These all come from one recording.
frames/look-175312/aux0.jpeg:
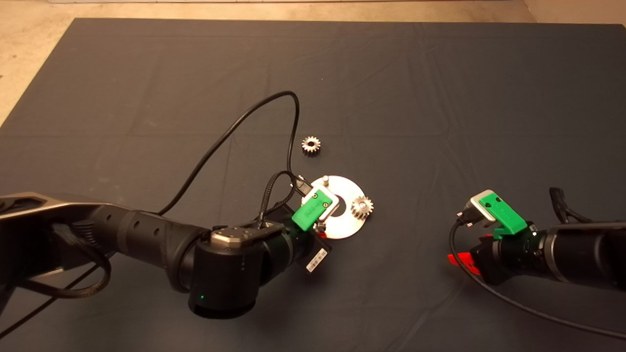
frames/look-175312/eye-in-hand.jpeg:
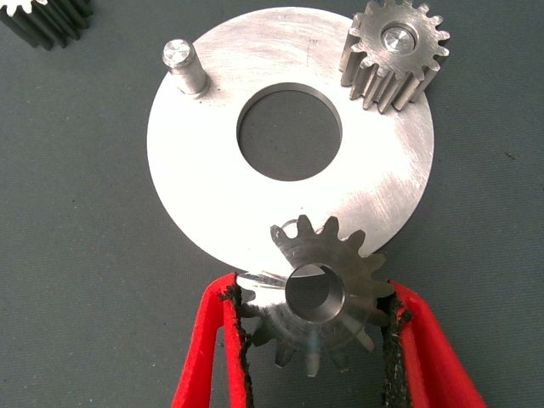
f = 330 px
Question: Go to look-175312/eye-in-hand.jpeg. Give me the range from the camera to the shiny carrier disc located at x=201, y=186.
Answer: 15.1cm.

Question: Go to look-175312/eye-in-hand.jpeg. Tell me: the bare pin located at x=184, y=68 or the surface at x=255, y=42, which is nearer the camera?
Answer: The bare pin located at x=184, y=68.

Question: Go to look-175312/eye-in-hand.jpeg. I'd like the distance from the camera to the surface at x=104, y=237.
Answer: 15.4cm.

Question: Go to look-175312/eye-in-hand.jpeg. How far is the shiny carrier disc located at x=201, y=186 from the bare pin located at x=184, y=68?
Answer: 5.0cm.

